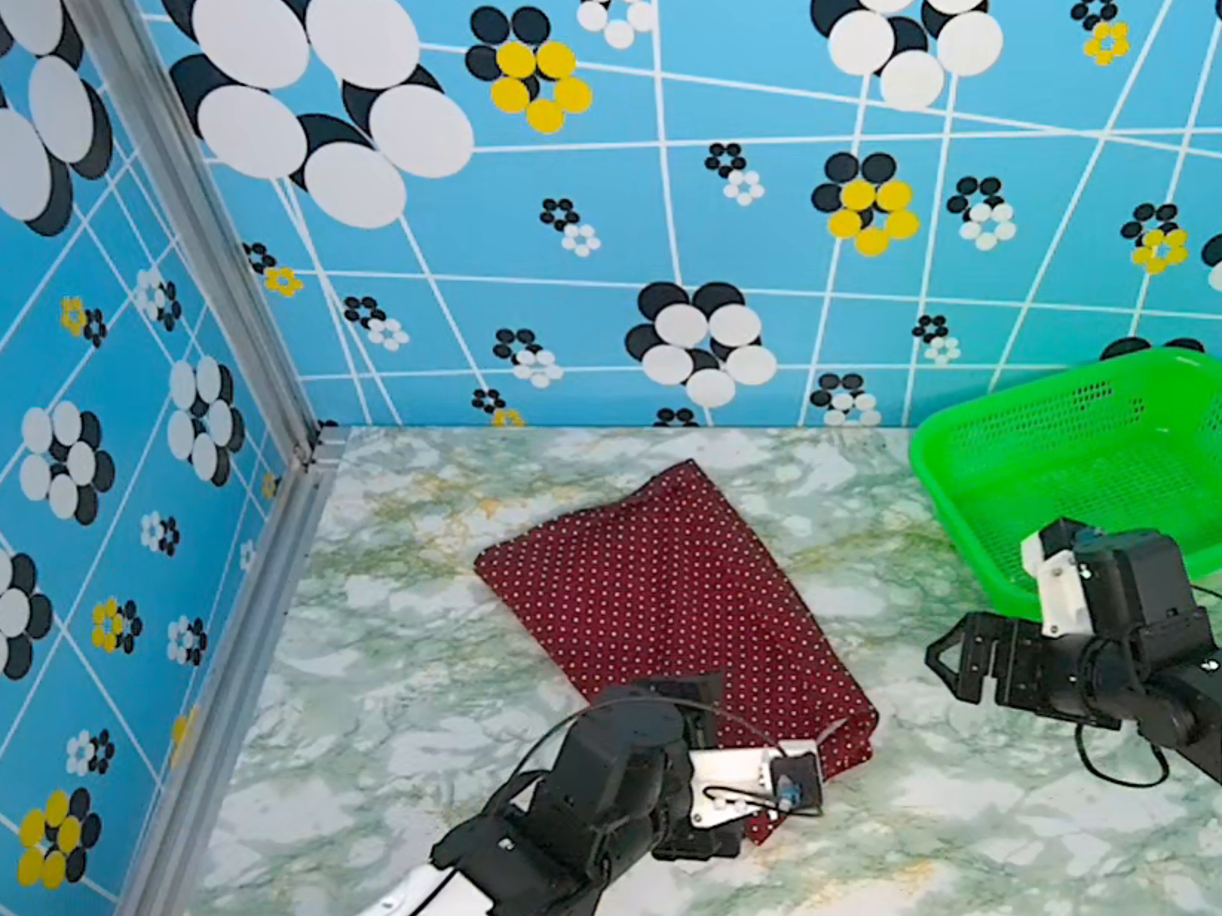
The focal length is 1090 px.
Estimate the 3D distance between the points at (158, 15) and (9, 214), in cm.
22.4
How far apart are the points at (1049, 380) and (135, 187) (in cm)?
88.7
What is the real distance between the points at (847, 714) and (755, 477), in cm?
32.7
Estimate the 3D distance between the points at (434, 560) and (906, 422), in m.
0.55
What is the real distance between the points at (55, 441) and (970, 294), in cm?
83.5
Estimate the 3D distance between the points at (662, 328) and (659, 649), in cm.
35.5
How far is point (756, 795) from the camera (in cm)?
69.0
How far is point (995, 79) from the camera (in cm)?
94.9
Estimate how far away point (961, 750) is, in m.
0.99
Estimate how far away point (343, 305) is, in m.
1.14
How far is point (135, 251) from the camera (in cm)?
96.6
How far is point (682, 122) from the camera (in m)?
0.99
